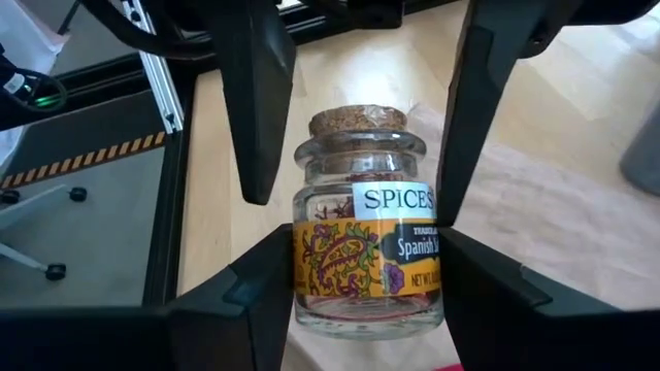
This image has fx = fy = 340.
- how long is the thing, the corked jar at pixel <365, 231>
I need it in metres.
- 0.061 m
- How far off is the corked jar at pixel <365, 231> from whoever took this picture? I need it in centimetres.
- 8.0 cm
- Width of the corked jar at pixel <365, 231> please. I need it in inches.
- 1.5 in
